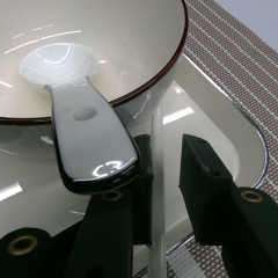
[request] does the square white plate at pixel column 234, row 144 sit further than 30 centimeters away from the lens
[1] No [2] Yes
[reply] [1] No
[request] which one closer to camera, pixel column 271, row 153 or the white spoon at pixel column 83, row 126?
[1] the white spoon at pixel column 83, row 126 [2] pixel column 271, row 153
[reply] [1] the white spoon at pixel column 83, row 126
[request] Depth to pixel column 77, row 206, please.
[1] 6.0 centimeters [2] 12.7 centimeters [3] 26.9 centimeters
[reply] [2] 12.7 centimeters
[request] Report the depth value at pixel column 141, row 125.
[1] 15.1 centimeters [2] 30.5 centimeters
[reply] [1] 15.1 centimeters
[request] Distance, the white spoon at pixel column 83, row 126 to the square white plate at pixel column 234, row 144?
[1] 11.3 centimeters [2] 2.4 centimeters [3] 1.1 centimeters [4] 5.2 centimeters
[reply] [1] 11.3 centimeters
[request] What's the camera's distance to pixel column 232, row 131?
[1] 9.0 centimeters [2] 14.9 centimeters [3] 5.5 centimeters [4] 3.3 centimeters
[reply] [2] 14.9 centimeters
